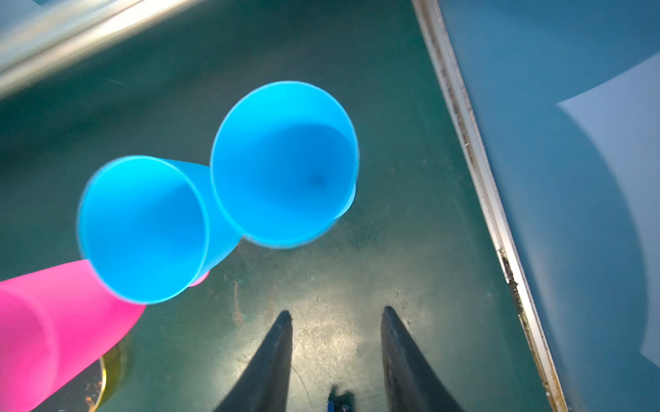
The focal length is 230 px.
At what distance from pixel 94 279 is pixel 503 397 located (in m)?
0.441

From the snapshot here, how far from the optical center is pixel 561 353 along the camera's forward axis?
0.279 metres

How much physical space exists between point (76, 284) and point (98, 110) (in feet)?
0.872

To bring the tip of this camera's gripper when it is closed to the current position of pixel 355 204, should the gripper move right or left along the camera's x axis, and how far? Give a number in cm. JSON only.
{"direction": "right", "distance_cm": 3.1}

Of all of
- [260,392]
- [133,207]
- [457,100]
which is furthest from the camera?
[457,100]

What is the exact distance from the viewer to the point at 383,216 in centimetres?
28.7

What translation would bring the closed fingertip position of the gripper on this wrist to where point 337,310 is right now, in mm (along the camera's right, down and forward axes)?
(7, 97, 206)

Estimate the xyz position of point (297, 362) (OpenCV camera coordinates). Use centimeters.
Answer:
(-4.7, 21.9, 31.0)

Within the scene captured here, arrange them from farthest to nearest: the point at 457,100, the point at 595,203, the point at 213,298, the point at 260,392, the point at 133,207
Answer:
1. the point at 213,298
2. the point at 457,100
3. the point at 595,203
4. the point at 133,207
5. the point at 260,392

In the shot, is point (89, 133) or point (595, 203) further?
point (89, 133)

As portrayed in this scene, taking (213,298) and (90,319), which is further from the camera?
(213,298)

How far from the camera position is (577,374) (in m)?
0.275

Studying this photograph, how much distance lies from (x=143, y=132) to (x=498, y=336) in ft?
1.706

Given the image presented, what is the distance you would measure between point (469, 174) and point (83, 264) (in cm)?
37.9

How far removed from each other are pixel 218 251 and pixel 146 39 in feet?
1.066

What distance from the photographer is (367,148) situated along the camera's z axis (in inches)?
11.25

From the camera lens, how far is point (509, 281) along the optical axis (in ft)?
0.910

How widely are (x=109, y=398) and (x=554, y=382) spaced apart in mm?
597

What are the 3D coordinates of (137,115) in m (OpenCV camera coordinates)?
(-0.266, -0.093, 0.317)

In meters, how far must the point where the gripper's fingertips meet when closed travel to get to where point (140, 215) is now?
0.163

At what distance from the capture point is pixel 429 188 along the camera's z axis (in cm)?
28.0

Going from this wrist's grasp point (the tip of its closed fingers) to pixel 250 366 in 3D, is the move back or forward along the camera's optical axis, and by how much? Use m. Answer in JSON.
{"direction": "back", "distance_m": 0.028}

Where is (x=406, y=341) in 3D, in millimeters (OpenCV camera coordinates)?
(24, 46, 74)

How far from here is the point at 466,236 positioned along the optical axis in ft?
0.913

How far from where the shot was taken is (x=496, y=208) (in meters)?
0.278

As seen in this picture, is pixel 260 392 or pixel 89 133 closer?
pixel 260 392

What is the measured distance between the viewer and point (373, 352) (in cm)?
29.8
